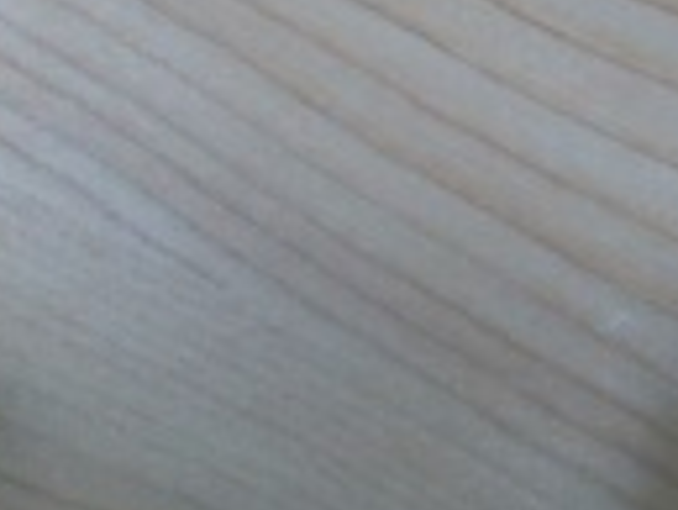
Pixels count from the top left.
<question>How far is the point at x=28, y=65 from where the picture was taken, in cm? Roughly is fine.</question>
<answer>roughly 12 cm</answer>
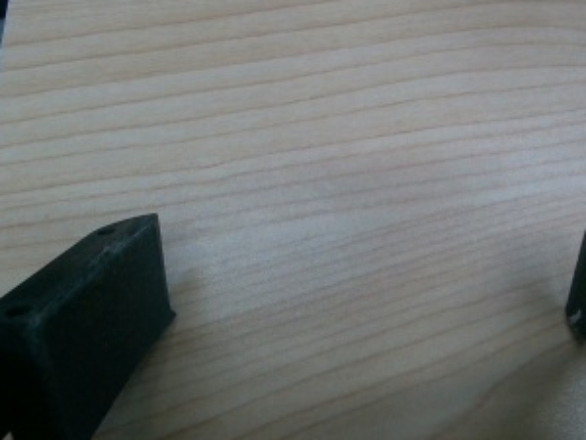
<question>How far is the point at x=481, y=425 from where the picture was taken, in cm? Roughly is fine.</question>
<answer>roughly 9 cm</answer>
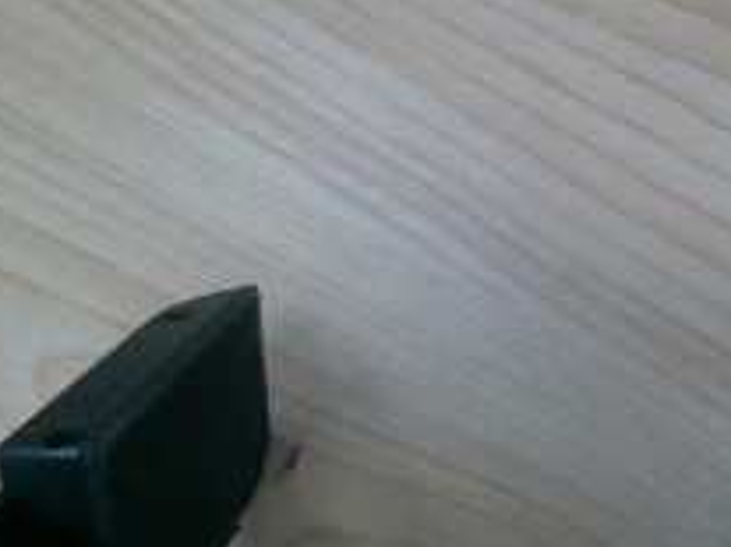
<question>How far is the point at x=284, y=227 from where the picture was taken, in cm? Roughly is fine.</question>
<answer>roughly 12 cm</answer>
